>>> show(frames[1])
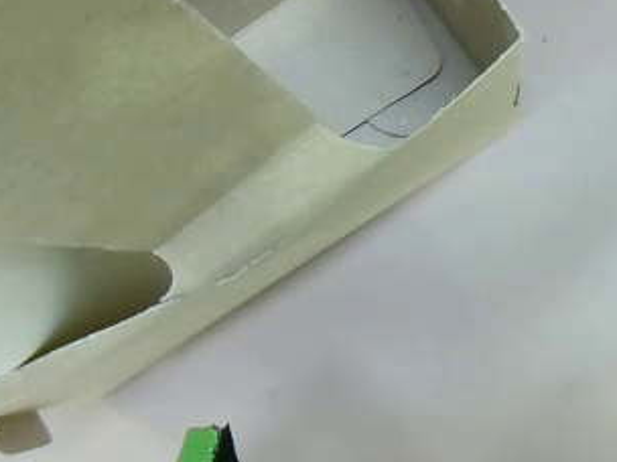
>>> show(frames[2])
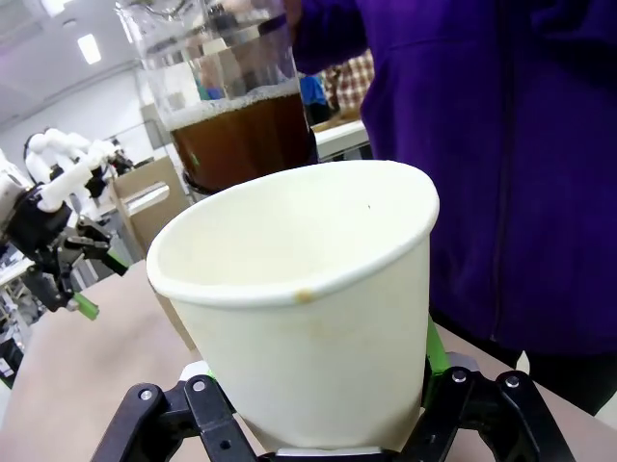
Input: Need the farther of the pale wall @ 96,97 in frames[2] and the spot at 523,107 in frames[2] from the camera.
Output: The pale wall @ 96,97 in frames[2]
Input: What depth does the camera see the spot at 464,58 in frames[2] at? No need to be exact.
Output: 8 inches
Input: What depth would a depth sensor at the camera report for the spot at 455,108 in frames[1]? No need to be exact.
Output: 7 inches
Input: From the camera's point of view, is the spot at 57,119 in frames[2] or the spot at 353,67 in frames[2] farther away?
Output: The spot at 57,119 in frames[2]
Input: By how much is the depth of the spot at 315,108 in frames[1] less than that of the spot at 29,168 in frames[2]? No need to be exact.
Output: 50 inches
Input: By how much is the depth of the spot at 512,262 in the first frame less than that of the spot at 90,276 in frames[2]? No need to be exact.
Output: 70 inches
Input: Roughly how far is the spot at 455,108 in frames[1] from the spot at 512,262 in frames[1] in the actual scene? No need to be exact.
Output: 3 inches
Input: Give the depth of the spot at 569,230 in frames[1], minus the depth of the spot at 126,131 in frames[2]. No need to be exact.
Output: -191 inches
